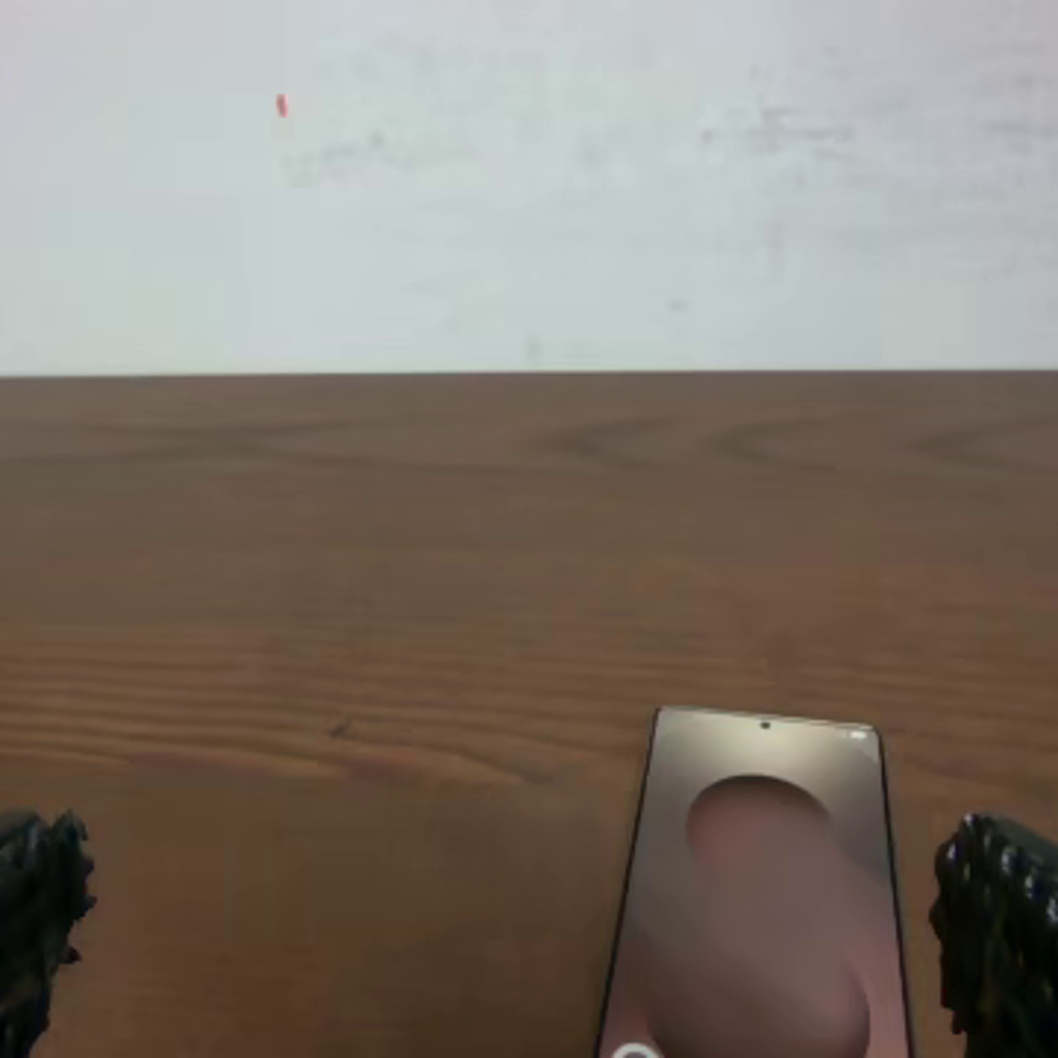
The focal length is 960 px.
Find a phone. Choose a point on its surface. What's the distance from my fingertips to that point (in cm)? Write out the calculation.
Where the fingertips would meet: pixel (503, 867), depth ≈ 9.5 cm
Phone: pixel (756, 959), depth ≈ 25.2 cm
Ahead = object depth - fingertip depth = 25.2 - 9.5 = 15.7 cm
Right of the fingertips ≈ 6.6 cm
Down from the fingertips ≈ 8.0 cm
Total distance = √(ahead² + right² + down²) = √(15.7² + 6.6² + 8.0²) = 18.8 cm
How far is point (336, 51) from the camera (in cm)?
53.1
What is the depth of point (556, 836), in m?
0.302
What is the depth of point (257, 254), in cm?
59.6
